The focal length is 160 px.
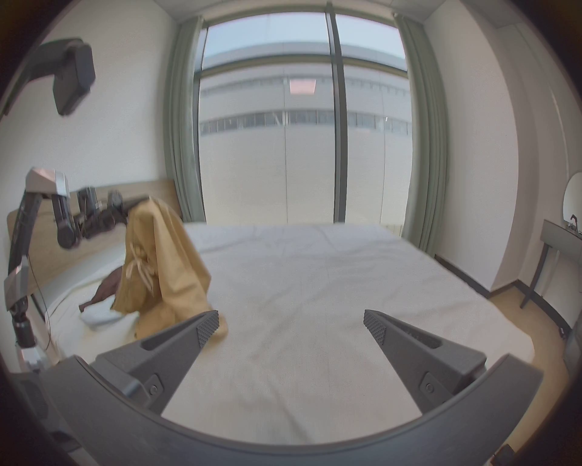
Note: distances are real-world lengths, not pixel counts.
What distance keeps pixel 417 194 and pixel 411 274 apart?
104.4 cm

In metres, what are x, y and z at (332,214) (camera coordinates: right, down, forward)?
(0.421, -0.189, 1.564)

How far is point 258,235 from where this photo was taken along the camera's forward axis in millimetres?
1098

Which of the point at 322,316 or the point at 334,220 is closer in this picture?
the point at 322,316

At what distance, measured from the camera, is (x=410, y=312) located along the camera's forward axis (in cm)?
37.7

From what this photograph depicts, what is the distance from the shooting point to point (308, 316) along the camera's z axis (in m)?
0.418

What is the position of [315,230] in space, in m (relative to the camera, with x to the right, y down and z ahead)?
(0.183, -0.022, 1.185)

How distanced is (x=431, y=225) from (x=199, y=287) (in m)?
1.897

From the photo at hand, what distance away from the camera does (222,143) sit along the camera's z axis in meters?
1.372

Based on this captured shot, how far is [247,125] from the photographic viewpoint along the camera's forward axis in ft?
4.313

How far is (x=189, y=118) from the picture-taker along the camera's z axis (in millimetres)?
1113

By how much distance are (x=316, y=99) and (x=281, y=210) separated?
3.804ft

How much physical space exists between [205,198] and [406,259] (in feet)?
5.913

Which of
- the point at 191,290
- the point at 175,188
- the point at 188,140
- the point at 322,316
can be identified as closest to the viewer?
the point at 191,290

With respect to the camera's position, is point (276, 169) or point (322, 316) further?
point (276, 169)

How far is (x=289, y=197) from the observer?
1524mm

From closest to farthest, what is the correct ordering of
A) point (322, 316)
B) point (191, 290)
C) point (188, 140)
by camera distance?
point (191, 290) < point (322, 316) < point (188, 140)

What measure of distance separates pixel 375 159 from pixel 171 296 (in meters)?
1.663

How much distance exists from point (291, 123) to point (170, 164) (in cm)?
125.9

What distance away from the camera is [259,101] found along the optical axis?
48.57 inches

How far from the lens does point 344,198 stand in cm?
136.3

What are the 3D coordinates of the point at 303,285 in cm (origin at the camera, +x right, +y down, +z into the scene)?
(4.7, 19.3, 56.9)

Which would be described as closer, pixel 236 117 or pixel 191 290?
pixel 191 290
